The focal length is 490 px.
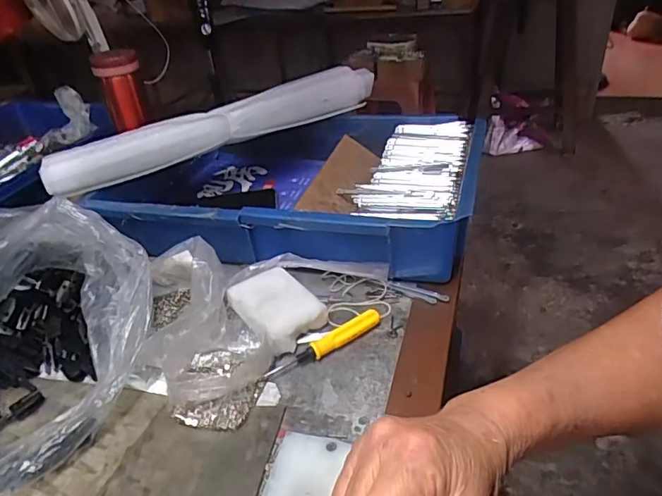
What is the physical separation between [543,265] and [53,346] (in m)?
1.310

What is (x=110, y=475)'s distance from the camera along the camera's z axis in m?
0.341

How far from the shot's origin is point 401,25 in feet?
4.882

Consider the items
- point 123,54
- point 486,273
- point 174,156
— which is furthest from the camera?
point 486,273

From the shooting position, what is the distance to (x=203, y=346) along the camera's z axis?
1.340 ft

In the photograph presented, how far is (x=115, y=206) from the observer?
20.36 inches

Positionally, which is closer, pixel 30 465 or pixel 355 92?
pixel 30 465

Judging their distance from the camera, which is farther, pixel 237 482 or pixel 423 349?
pixel 423 349

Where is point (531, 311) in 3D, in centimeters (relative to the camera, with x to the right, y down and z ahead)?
(52.4, 16.5, 127.3)

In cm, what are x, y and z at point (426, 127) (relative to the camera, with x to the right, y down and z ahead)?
(11.9, -15.0, 60.9)

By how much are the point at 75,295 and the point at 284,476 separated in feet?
0.920

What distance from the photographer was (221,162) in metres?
0.742

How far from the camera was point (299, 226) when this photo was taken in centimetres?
45.8

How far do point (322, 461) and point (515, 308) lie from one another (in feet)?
3.527

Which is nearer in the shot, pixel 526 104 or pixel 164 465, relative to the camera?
pixel 164 465

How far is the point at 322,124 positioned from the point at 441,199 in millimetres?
211

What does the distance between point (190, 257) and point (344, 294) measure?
15.3cm

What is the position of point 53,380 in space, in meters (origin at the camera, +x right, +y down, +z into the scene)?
(-0.237, 0.113, 0.416)

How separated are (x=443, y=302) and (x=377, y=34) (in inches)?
51.77

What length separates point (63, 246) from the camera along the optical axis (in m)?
0.442

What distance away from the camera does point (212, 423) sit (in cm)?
36.4

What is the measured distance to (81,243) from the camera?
430 mm

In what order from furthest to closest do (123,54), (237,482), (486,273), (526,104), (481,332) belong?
(526,104) > (486,273) > (481,332) > (123,54) > (237,482)
